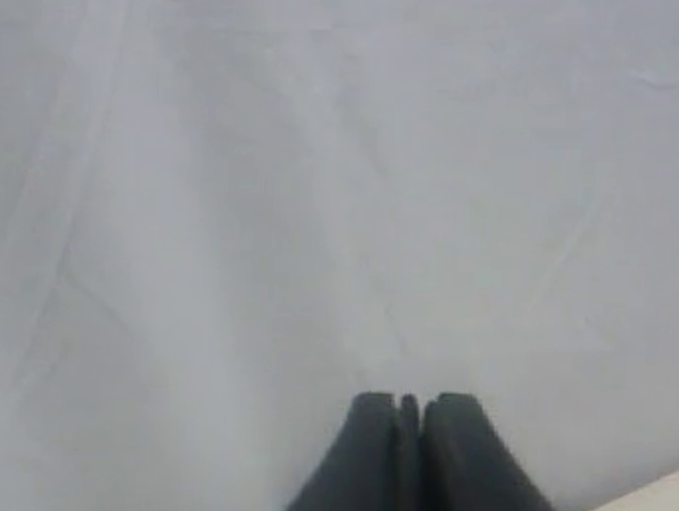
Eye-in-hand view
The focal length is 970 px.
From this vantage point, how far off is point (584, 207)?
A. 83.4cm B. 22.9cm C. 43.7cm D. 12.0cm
A
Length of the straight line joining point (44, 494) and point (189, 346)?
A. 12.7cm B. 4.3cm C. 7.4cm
A
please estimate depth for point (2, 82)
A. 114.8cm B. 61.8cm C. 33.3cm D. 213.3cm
B
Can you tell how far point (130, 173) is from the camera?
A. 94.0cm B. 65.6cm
B
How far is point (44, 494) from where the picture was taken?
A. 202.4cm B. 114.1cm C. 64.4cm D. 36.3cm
C
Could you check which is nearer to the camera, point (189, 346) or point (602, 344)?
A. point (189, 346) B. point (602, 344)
A
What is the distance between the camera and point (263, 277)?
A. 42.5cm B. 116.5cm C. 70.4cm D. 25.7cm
C
